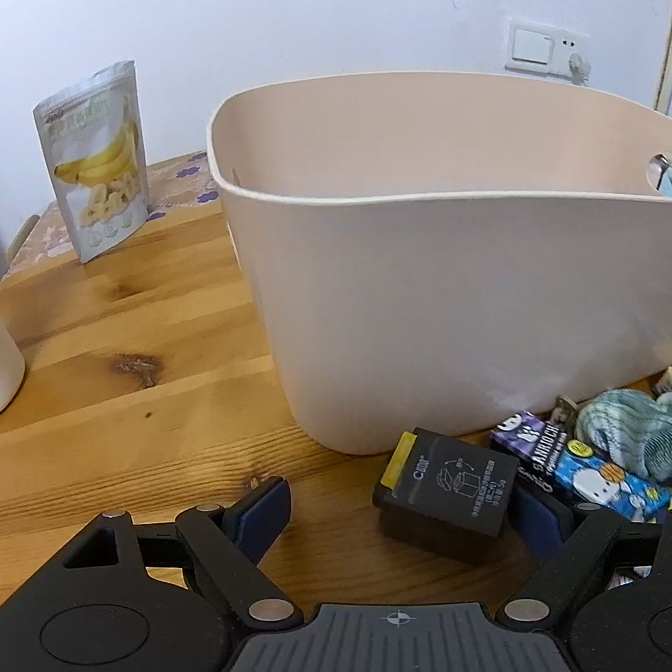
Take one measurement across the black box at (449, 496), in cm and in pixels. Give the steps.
Real span ≈ 4.2 cm
Edge pixels: (381, 476), (506, 514)
Span in the image = √((506 − 381)² + (514 − 476)²) = 131 px
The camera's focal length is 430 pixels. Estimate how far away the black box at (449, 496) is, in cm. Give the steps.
Distance = focal length × real span ÷ span in the image = 430 × 4.2 ÷ 131 = 13.8 cm
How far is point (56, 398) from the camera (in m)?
0.196
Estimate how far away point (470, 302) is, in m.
0.114
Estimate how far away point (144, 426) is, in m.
0.187
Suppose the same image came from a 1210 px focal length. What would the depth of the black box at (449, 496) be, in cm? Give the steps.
Distance = focal length × real span ÷ span in the image = 1210 × 4.2 ÷ 131 = 38.8 cm
